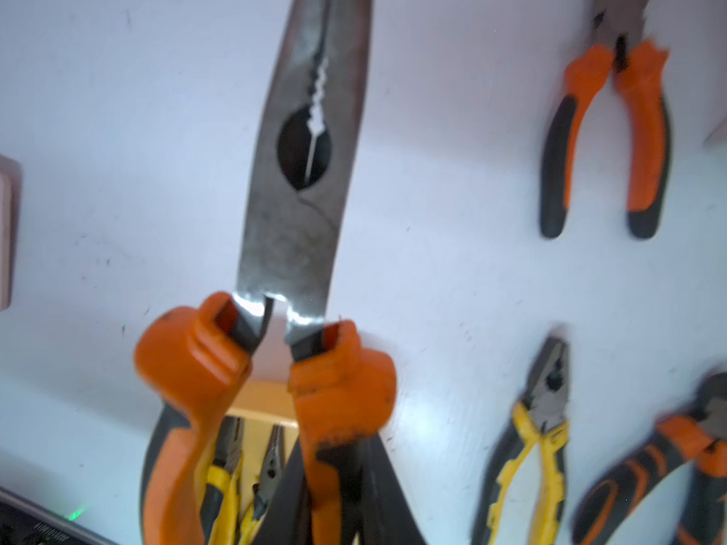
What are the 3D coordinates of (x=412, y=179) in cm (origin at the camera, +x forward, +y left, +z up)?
(22.9, -3.5, 6.4)

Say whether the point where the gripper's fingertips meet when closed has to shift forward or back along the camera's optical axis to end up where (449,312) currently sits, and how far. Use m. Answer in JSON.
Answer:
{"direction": "forward", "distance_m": 0.143}

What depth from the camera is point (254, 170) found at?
62mm

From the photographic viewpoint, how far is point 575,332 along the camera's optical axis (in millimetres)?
229

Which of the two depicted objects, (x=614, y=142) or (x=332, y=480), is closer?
(x=332, y=480)

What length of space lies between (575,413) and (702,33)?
0.240 meters

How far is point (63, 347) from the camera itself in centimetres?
29.2

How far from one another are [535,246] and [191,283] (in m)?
0.280

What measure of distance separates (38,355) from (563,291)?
494 millimetres

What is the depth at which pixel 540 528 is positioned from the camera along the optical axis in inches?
9.51

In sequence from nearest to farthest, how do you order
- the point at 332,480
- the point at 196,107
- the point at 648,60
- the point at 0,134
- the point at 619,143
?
the point at 332,480, the point at 648,60, the point at 619,143, the point at 196,107, the point at 0,134

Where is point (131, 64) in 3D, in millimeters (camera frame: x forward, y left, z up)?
(245, 198, 165)

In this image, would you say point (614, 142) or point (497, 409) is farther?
point (497, 409)

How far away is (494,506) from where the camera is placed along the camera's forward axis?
23.7 cm

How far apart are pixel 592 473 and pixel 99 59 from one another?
0.506 metres

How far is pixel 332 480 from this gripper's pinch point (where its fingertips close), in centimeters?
3.0

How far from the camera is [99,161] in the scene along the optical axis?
260 mm

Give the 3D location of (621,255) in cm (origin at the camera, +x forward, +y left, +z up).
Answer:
(22.0, -17.3, 1.0)

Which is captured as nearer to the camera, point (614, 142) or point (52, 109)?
point (614, 142)

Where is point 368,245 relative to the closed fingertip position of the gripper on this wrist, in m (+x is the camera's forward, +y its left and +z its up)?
(0.144, -0.009, 0.071)

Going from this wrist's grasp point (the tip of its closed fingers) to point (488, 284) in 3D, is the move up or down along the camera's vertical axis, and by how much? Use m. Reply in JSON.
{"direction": "up", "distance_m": 0.042}

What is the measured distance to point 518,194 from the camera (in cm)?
22.2

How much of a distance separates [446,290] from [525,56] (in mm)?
156

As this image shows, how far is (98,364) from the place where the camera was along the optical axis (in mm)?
289

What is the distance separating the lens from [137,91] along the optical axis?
24.8cm

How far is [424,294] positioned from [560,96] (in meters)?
0.153

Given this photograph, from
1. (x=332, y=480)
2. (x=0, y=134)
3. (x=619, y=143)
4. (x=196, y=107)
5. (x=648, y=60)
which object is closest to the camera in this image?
(x=332, y=480)
